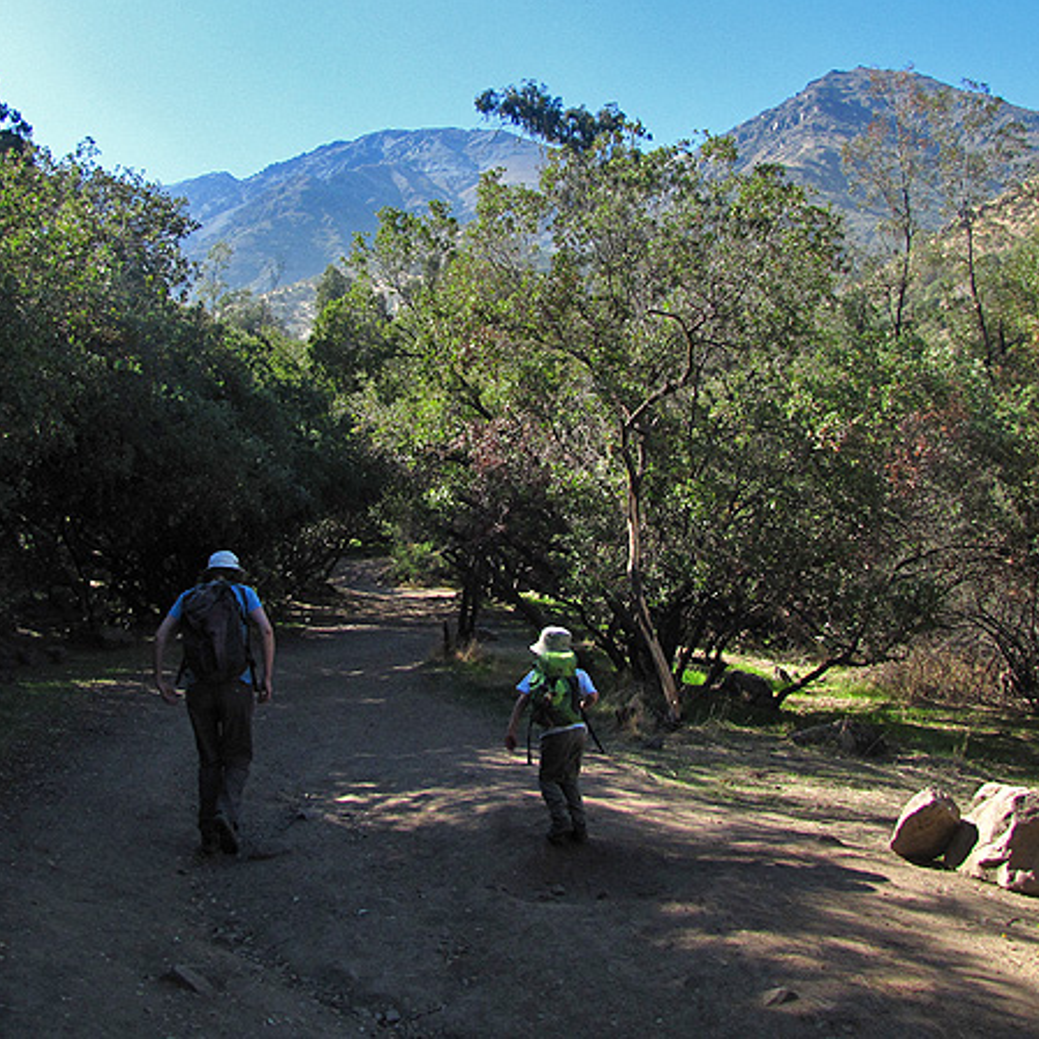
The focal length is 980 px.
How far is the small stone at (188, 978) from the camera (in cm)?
467.6
